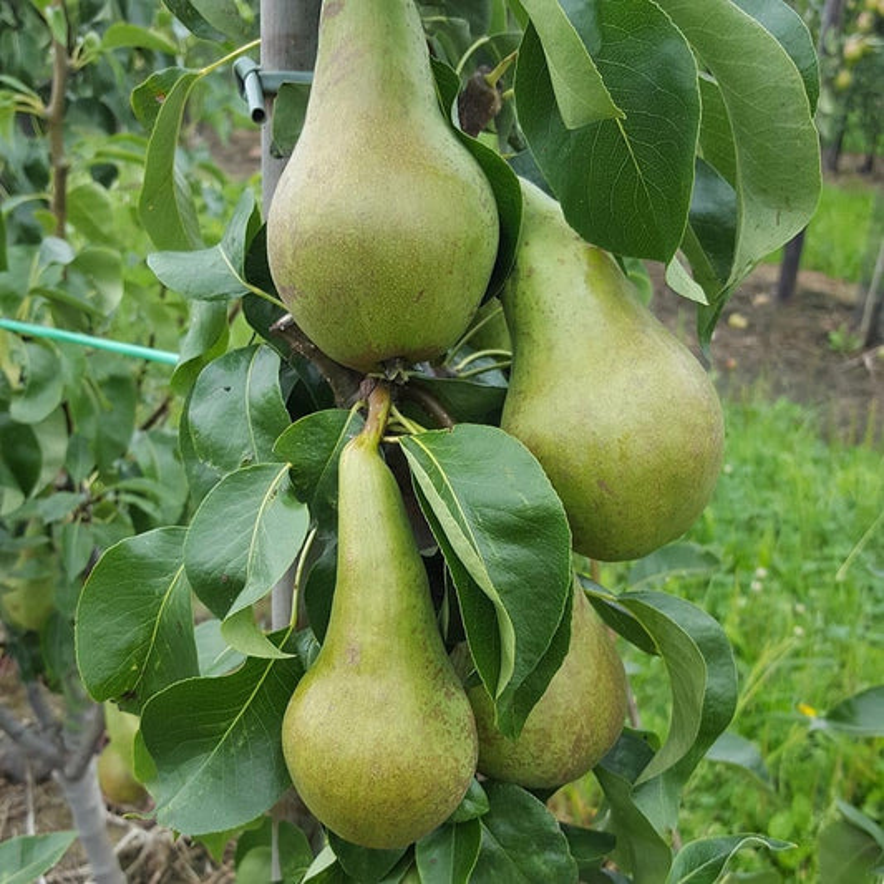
**Question:** Can you tell how much farther the camera is from the metal clip on post at (262,85) than from the green leaf at (498,544)?
**Answer:** 87 millimeters.

**Question:** Would you say the green pear at (378,680) lies more than 1000 millimeters from where the camera is? Write 1 for yes and 0 for no.
**Answer:** 0

**Question:** Any idea how far the metal clip on post at (262,85) is from the green leaf at (498,544)?
**Answer:** 200 millimeters.

